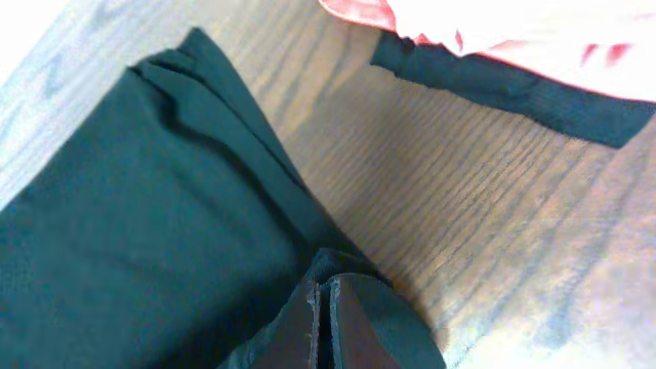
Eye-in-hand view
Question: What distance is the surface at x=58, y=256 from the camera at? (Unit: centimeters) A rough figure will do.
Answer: 29 cm

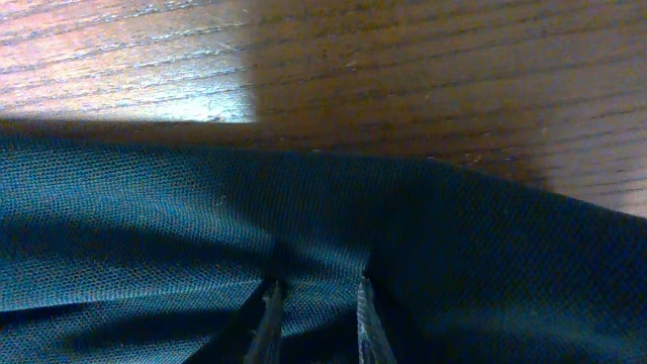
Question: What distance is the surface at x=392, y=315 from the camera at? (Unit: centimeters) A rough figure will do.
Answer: 7 cm

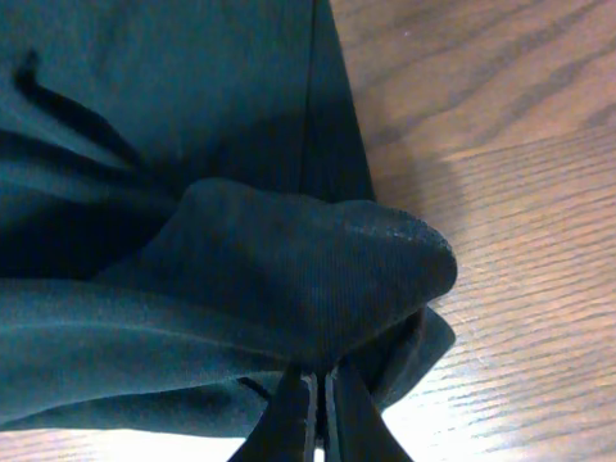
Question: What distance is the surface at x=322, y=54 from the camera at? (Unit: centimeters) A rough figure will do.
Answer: 19 cm

